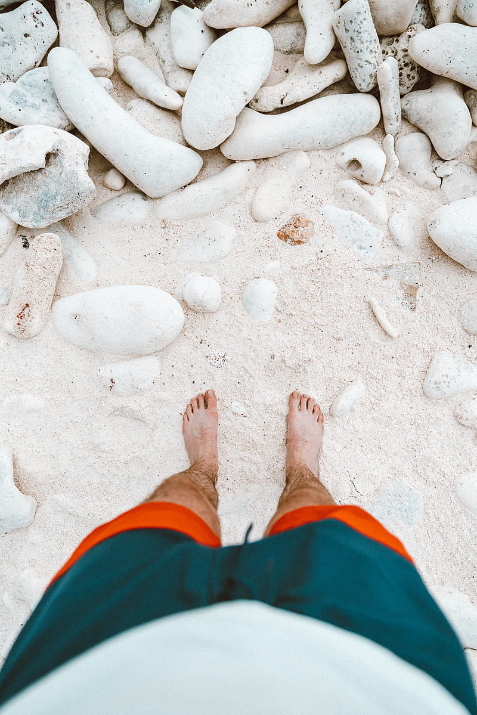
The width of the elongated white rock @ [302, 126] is twelve centimetres.
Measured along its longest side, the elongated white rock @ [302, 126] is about forty-five centimetres.
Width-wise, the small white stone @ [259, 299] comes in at nine centimetres.
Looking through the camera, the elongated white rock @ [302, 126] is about one hundred sixty-nine centimetres away.
